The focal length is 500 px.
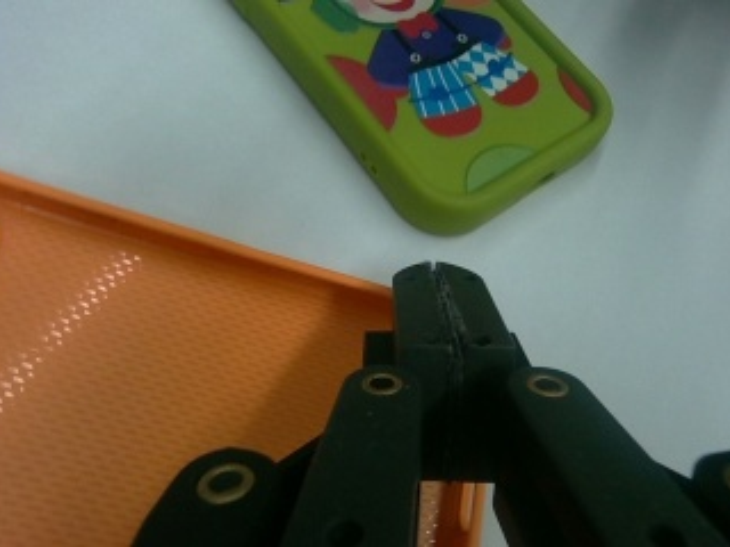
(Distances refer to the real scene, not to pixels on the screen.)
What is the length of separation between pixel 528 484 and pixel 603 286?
8.5 cm

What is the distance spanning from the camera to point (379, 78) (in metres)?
0.130

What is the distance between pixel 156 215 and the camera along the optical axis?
0.382 ft

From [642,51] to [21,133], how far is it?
197 millimetres

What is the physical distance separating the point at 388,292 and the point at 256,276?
3.4 cm

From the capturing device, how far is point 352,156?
13.3 centimetres

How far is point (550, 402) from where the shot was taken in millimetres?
65

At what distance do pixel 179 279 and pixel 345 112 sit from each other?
0.058 metres

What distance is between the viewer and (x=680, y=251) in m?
0.141

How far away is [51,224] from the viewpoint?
11.0 centimetres

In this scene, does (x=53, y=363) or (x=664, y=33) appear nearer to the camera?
(x=53, y=363)

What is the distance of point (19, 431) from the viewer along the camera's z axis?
0.094 m

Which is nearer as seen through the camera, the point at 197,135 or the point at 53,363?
the point at 53,363

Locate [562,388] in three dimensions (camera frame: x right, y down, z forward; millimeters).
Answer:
(27, 16, 67)

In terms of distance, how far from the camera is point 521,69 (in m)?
0.142

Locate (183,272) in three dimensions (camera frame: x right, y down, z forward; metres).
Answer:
(-0.040, 0.000, 0.111)

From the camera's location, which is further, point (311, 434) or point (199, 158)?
point (199, 158)

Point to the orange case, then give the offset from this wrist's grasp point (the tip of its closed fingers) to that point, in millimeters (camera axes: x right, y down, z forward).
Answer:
(112,377), offset (-66, 14, -12)

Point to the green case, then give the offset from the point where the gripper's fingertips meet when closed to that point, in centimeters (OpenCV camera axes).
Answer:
[443,103], offset (0.5, -5.2, 1.9)
